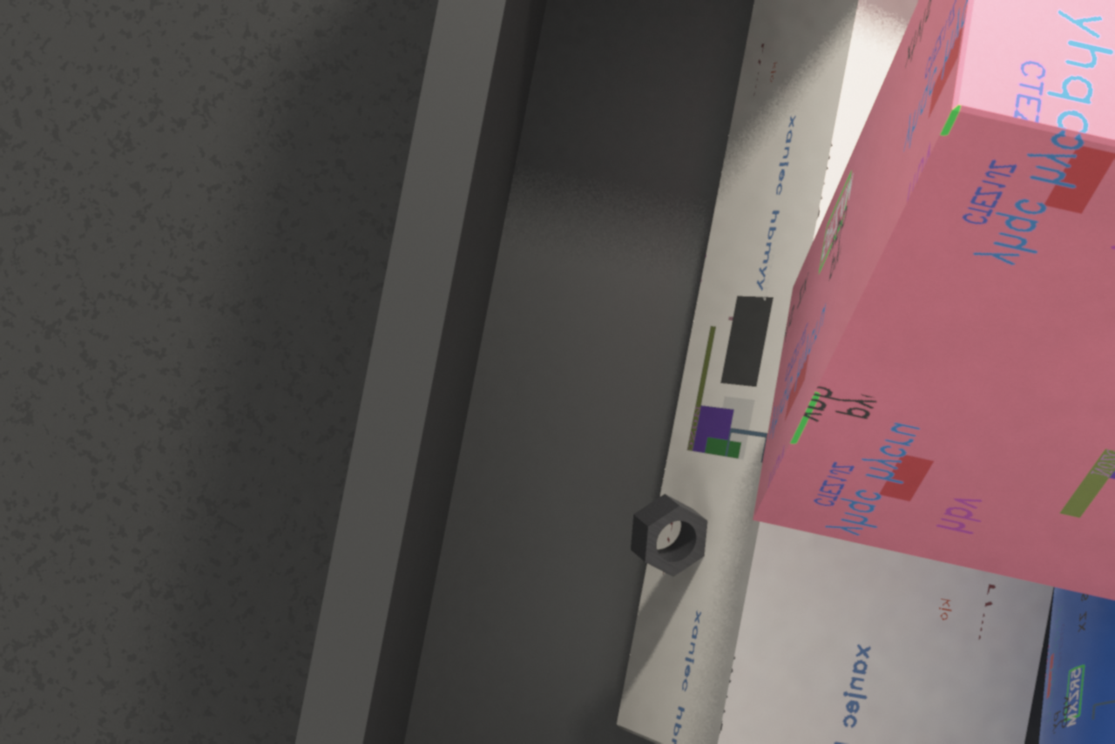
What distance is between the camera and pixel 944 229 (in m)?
0.572

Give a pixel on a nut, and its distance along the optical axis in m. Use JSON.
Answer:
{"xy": [681, 546], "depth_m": 0.791}

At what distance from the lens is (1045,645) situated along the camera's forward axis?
84.8cm

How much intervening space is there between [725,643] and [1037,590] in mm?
79

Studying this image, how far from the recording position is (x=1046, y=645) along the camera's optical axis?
0.848 meters

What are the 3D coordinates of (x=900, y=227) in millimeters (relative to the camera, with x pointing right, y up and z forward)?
(61, 25, 575)

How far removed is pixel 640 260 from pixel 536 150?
1.57 inches

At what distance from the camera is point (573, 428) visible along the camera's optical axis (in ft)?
2.797

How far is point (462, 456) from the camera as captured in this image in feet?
2.798

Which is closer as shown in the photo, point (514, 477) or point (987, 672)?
point (987, 672)

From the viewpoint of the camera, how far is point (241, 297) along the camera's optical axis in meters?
0.858

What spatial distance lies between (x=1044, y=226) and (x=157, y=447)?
352 millimetres

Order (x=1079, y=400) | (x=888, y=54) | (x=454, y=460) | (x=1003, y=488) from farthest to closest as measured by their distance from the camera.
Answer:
(x=454, y=460) → (x=888, y=54) → (x=1003, y=488) → (x=1079, y=400)

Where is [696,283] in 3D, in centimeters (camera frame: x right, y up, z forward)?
(3.6, 2.3, 85.3)

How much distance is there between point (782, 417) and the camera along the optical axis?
0.688m

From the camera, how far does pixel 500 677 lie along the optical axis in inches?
33.50

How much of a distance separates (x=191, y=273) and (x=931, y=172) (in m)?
0.343

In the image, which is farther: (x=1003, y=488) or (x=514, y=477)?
(x=514, y=477)
